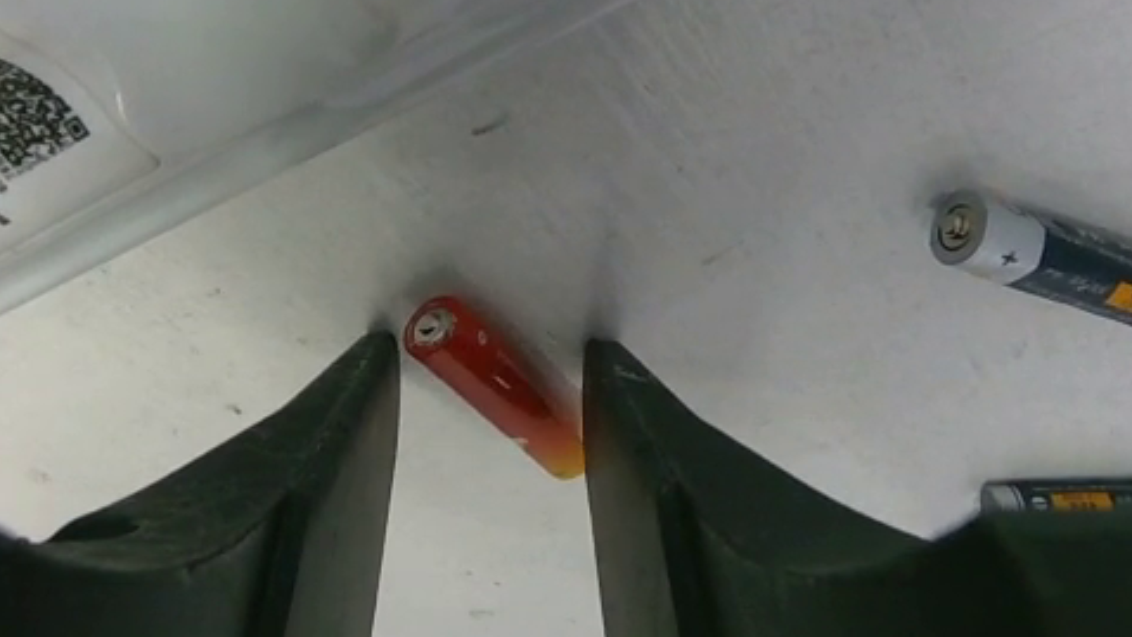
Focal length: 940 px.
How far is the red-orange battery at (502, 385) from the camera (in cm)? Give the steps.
Physical size ≈ 1.1 cm
Opposite edges: (480, 413), (527, 357)
Size in pixels = √((527 − 480)² + (413 − 357)²) = 73 px
Distance from the camera = focal length × physical size / size in pixels = 940 × 1.1 / 73 = 14.2 cm
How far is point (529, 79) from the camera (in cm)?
10.7
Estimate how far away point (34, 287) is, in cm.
11.3
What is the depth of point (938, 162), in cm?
11.4
